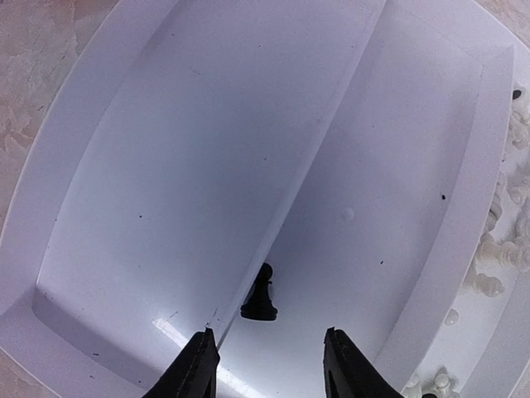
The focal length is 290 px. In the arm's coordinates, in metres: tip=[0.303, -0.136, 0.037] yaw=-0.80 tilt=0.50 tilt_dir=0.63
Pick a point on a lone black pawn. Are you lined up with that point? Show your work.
Lone black pawn: pixel (260, 294)
Where the gripper would land: (263, 313)
Offset right in the picture ≈ -0.001 m
Offset up in the picture ≈ 0.009 m
Picture right, in the arm's axes = (cos(yaw), sin(yaw)) = (cos(-0.80), sin(-0.80)) = (0.697, -0.717)
Picture up, in the arm's axes = (-sin(yaw), cos(yaw)) = (0.717, 0.697)
Move = offset right · picture right + offset up · picture up = -0.001 · (0.697, -0.717) + 0.009 · (0.717, 0.697) = (0.006, 0.007) m
New position = tip + move = (0.303, -0.136) + (0.006, 0.007) = (0.309, -0.129) m
Length of the move = √(0.006² + 0.007²) = 0.009 m
Lined up (within 0.02 m)? 0.009 < 0.02, so yes
